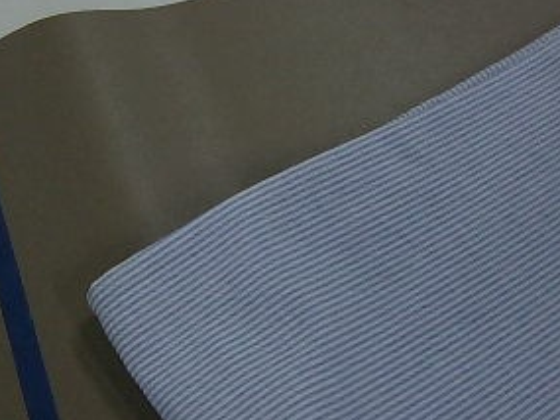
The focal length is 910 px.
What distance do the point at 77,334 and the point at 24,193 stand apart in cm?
6.4

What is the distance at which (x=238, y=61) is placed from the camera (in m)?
0.397

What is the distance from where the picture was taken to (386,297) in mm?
346

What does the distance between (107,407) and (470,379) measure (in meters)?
0.129

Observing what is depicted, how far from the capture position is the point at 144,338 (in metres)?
0.323

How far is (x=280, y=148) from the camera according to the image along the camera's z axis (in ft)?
1.241

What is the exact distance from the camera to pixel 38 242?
346 millimetres

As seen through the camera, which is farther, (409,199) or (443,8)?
(443,8)

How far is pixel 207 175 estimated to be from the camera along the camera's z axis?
36.8cm

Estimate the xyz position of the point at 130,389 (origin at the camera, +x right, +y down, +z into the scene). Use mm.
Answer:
(-53, 64, 322)

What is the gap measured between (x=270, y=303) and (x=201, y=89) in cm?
10.4

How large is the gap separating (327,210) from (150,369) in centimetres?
9.3

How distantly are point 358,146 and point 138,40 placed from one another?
109mm

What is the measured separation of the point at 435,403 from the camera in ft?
1.068

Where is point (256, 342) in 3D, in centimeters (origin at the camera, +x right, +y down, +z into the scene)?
(-0.9, 4.8, 33.0)

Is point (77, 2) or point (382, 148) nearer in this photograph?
point (382, 148)

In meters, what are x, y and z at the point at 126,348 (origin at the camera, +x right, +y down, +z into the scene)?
(-0.053, 0.048, 0.312)

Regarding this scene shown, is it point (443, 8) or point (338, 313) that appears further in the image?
point (443, 8)

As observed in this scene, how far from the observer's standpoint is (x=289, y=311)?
1.115 ft

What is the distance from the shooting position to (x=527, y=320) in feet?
1.133

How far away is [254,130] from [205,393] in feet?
0.383

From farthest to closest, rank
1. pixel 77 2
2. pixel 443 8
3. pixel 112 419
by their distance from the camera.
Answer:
pixel 77 2 → pixel 443 8 → pixel 112 419

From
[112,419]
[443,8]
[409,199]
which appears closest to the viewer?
[112,419]
